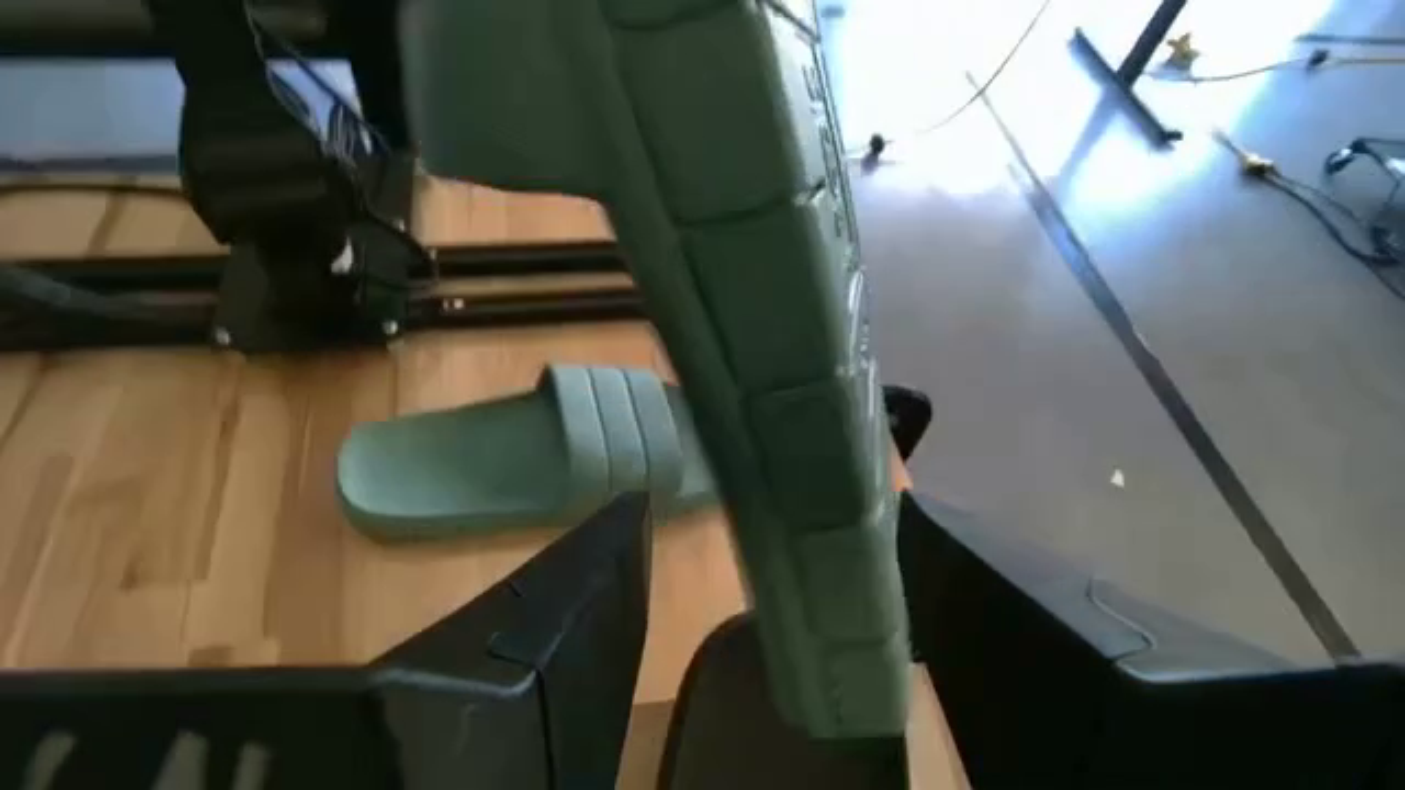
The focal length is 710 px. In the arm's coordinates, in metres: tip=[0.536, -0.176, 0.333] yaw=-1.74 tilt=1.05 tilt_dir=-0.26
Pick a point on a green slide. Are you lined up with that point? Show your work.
Green slide: pixel (514, 461)
Going straight down, the gripper lands: below the picture
Gap right in the picture: about -0.099 m
Gap up in the picture: about 0.209 m
Picture right, in the arm's axes = (cos(yaw), sin(yaw)) = (cos(-1.74), sin(-1.74)) = (-0.168, -0.986)
Picture up, in the arm's axes = (-sin(yaw), cos(yaw)) = (0.986, -0.168)
Move = gap right * picture right + gap up * picture up = -0.099 * (-0.168, -0.986) + 0.209 * (0.986, -0.168) = (0.223, 0.063) m
New position = tip + move = (0.536, -0.176) + (0.223, 0.063) = (0.759, -0.113) m
Length of the move = sqrt(0.223^2 + 0.063^2) = 0.232 m
Lined up (within 0.02 m)? 0.232 >= 0.02, so no
